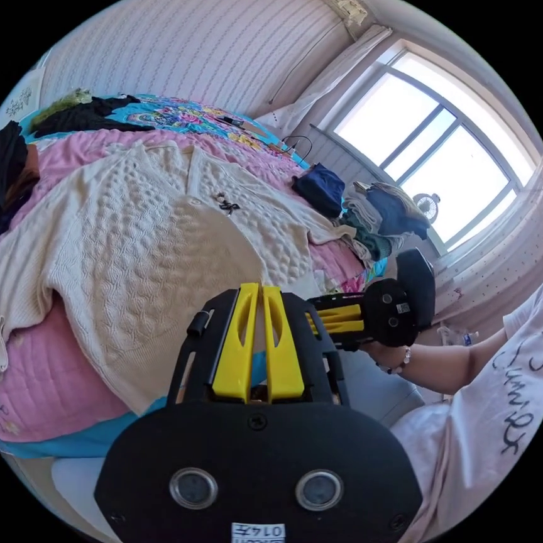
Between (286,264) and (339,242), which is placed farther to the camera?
(339,242)

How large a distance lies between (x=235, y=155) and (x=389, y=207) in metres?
0.67

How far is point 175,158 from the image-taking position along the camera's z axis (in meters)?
0.43

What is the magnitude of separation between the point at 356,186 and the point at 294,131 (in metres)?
1.73

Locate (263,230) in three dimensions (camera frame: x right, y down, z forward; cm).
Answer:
(-2.1, -10.0, 42.9)

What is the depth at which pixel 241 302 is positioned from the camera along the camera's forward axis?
101mm

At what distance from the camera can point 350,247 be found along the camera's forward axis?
720 mm

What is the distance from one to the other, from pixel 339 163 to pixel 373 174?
0.39m

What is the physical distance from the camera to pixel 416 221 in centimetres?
57.7

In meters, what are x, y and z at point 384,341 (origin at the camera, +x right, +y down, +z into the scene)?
(0.107, 0.063, 0.138)

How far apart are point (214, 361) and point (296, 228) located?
447 mm

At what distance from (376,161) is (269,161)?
1.49m

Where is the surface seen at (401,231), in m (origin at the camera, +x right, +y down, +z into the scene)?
(0.547, -0.175, 0.625)

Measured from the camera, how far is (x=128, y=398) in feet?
0.41

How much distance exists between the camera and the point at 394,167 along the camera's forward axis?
4.725 feet

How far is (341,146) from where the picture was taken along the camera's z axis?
5.268ft

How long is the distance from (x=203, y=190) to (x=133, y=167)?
20.5 cm

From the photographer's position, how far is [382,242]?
671 millimetres

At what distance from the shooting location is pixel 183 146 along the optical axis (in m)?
0.50

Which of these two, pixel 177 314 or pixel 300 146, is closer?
pixel 177 314

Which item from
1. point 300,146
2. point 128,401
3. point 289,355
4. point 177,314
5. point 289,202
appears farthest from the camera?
point 300,146

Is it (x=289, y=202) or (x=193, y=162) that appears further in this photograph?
(x=289, y=202)

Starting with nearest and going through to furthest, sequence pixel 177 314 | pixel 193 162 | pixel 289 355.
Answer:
pixel 289 355
pixel 177 314
pixel 193 162
